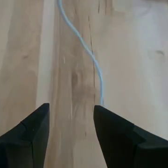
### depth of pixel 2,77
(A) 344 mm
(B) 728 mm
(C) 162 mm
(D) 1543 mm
C

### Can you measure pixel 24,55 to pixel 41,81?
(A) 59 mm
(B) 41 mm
B

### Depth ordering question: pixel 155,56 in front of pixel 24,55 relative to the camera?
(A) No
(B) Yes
A

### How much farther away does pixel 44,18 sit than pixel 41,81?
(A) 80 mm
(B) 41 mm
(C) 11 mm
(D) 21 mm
B

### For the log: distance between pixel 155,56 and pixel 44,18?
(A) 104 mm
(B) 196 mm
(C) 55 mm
B

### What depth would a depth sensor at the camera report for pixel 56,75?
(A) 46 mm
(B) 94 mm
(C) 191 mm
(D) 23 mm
C

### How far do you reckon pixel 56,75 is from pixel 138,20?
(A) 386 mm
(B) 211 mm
B

